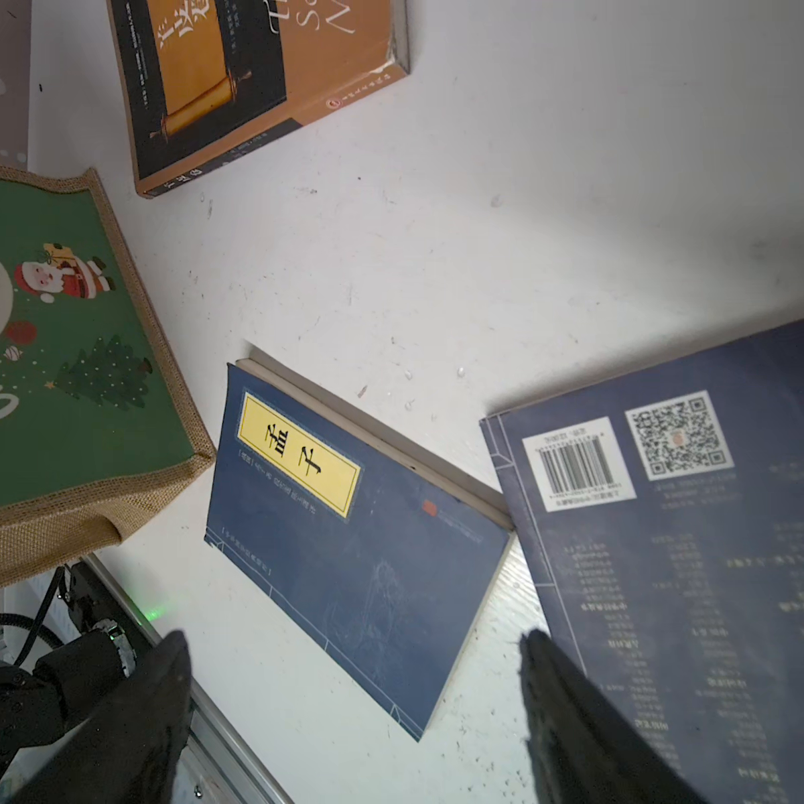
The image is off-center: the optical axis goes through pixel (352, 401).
Find the navy book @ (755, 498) in the camera frame (x right, y down, z forward) and report its coordinates in centimeters.
(12.8, 3.0, 14.4)
